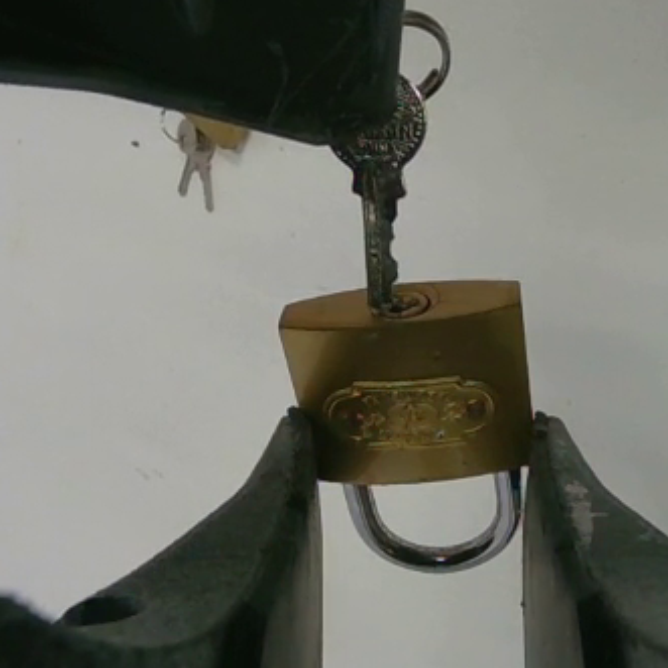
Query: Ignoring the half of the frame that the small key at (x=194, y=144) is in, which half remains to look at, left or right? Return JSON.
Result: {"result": "right"}
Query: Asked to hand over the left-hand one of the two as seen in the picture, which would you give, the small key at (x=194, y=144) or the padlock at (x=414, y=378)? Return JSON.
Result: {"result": "the small key"}
